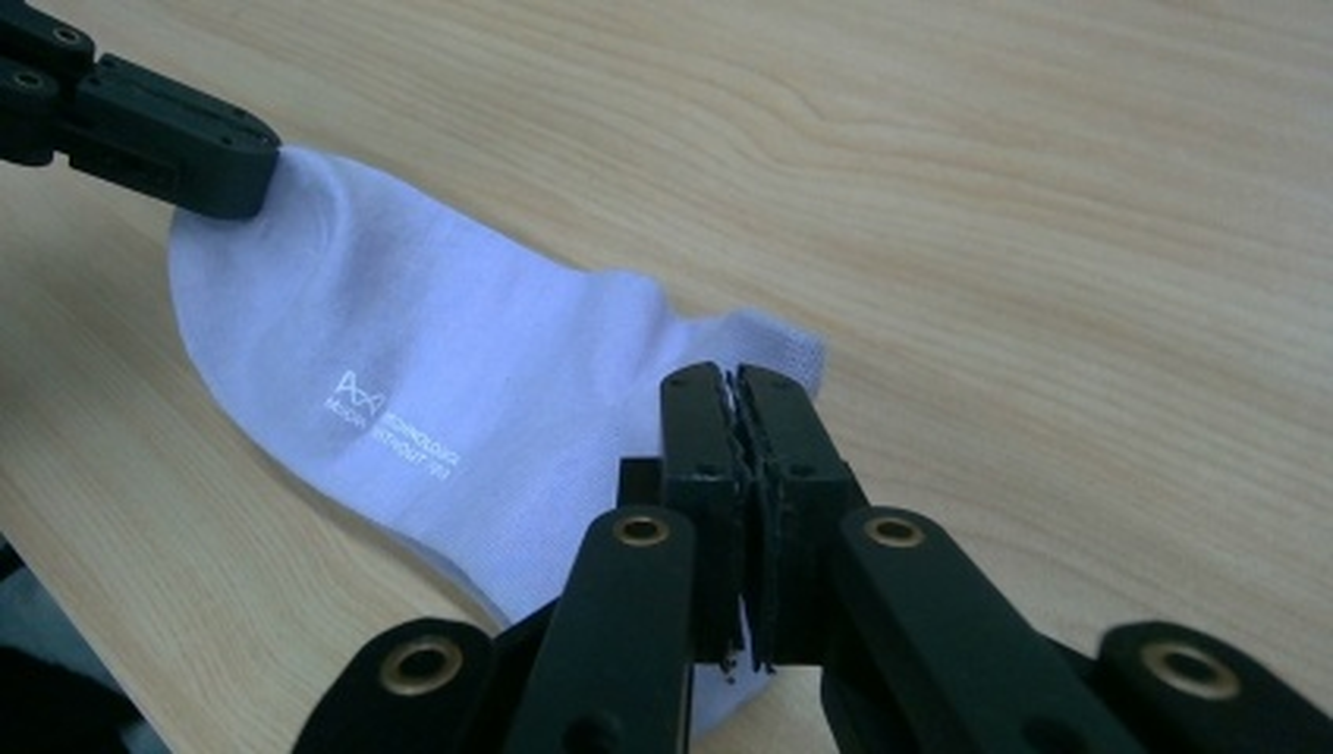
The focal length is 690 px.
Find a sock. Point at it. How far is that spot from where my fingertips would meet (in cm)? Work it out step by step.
Where the fingertips would meet: at (719, 416), depth ≈ 11.2 cm
Sock: at (425, 391), depth ≈ 18.2 cm
Ahead = object depth − fingertip depth = 18.2 − 11.2 = 7.0 cm
Right of the fingertips ≈ -7.3 cm
Down from the fingertips ≈ -0.3 cm
Distance = √(ahead² + right² + down²) = √(7.0² + (-7.3)² + (-0.3)²) = 10.1 cm
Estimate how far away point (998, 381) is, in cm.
17.1
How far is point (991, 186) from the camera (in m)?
0.204
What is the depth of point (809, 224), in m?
0.207
